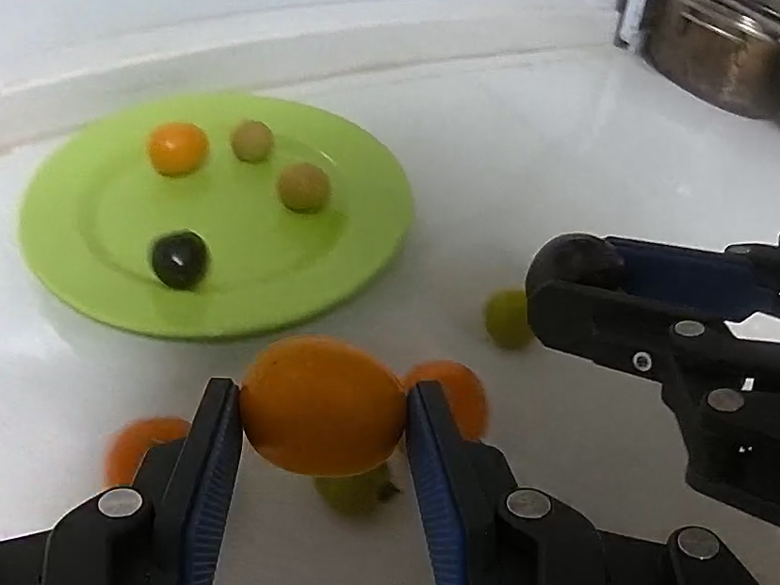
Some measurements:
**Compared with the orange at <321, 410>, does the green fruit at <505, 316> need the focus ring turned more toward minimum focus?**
no

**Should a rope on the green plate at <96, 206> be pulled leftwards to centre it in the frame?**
no

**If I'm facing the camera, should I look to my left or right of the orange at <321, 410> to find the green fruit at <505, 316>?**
left

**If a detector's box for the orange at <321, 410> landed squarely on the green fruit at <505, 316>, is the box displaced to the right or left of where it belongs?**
right

